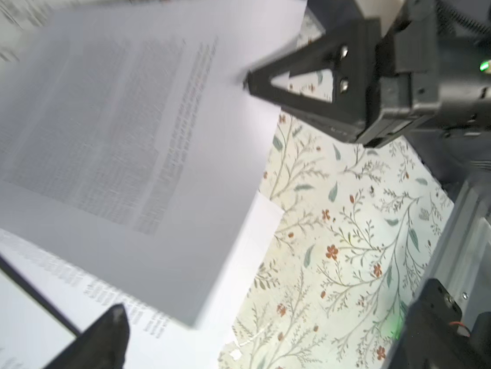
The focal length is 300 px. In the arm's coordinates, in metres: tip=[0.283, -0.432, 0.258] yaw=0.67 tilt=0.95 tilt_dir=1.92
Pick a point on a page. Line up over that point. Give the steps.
Page: pixel (109, 158)
Spot straight below the gripper: (165, 303)
Offset right in the image ≈ -0.065 m
Offset up in the image ≈ 0.095 m
Image right, in the arm's axes = (cos(yaw), sin(yaw)) = (cos(0.67), sin(0.67)) = (0.784, 0.621)
Image up, in the arm's axes = (-sin(yaw), cos(yaw)) = (-0.621, 0.784)
Move = offset right × image right + offset up × image up = -0.065 × (0.784, 0.621) + 0.095 × (-0.621, 0.784) = (-0.110, 0.034) m
Goal = tip + move = (0.283, -0.432) + (-0.110, 0.034) = (0.173, -0.398) m
Distance to move = √((-0.110)² + 0.034²) = 0.115 m
Already lined up (within 0.02 m)? 0.115 ≥ 0.02, so no
